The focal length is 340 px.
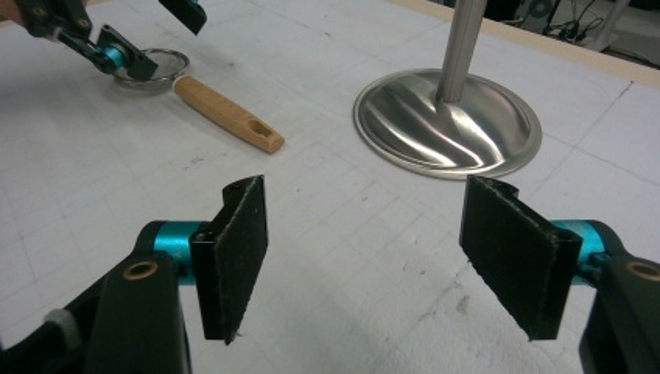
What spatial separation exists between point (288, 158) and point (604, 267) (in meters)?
0.205

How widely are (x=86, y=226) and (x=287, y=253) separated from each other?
0.428ft

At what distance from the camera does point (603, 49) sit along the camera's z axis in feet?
4.968

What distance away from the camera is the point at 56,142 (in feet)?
0.887

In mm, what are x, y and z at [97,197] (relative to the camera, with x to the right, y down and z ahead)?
(-158, 7, 228)

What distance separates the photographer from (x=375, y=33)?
39.1 centimetres

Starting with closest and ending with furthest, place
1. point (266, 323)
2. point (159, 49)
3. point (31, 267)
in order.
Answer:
1. point (266, 323)
2. point (31, 267)
3. point (159, 49)

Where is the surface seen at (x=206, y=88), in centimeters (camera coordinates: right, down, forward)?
(-10.4, -8.3, 28.5)

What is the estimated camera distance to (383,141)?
0.253 metres

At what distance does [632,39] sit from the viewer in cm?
163.2

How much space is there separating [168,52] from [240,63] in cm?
8.3

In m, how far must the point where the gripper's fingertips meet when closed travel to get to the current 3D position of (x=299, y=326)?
0.085

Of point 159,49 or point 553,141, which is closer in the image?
point 553,141

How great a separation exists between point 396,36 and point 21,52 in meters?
0.425

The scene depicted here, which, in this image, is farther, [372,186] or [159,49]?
[159,49]

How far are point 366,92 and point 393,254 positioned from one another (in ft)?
0.537

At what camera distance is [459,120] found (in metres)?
0.260

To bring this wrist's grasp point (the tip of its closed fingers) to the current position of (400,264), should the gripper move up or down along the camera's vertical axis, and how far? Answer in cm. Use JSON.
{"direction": "down", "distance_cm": 3.6}

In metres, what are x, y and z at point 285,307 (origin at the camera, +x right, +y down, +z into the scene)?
(-0.022, 0.062, 0.172)

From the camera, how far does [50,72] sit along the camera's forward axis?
0.349 metres

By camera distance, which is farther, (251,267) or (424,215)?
(424,215)

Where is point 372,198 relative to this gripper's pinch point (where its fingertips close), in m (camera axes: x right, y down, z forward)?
(0.019, 0.001, 0.107)

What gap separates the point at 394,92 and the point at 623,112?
7.27 inches

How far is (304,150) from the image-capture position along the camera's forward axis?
0.255m

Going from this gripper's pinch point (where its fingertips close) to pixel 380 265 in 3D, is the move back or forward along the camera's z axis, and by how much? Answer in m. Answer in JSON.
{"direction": "forward", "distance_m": 0.074}

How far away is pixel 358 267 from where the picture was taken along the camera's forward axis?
0.186m

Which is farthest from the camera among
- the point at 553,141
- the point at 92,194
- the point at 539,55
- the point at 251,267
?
the point at 539,55
